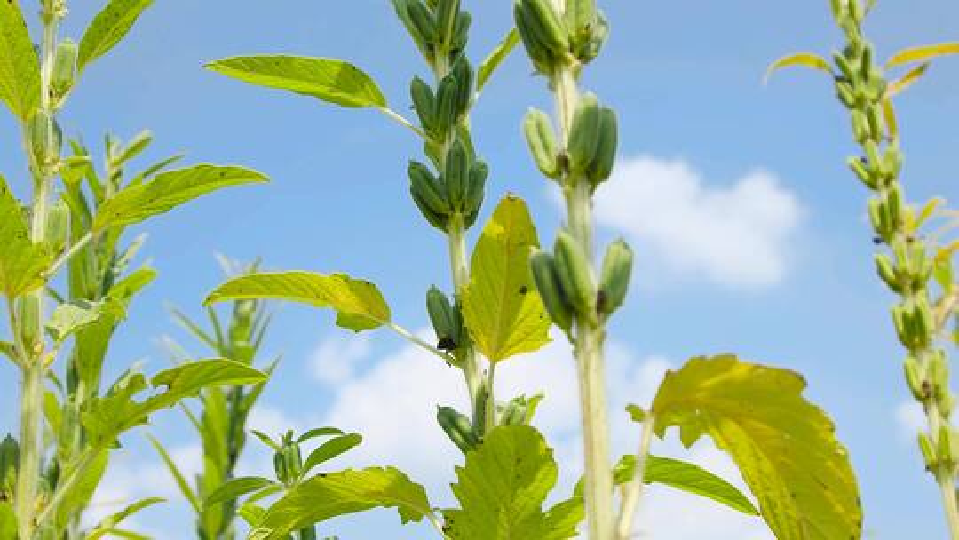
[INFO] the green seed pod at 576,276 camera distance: 42.3 cm
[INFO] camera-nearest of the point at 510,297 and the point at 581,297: the point at 581,297
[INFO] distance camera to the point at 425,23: 61.5 cm
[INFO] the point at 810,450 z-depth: 44.9 cm
